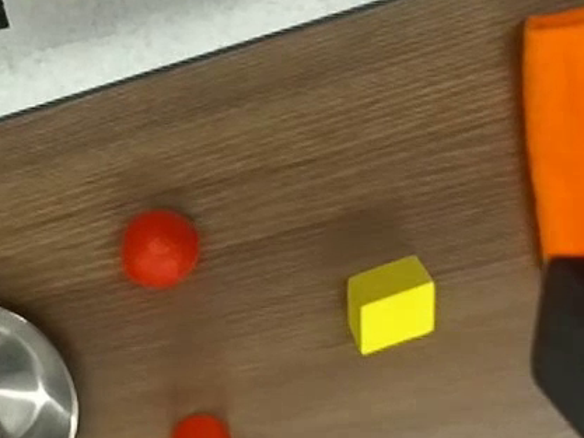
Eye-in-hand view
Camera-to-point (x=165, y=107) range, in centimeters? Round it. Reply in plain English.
About 57 cm from the camera.
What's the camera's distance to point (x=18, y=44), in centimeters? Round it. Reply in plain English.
It's roughly 120 cm from the lens.
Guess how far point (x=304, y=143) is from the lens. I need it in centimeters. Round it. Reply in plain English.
Depth: 58 cm.
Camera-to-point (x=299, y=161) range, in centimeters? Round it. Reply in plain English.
58 cm or so.
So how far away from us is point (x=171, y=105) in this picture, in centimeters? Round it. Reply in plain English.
Maybe 57 cm.
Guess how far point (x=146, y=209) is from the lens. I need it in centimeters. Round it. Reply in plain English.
About 58 cm from the camera.
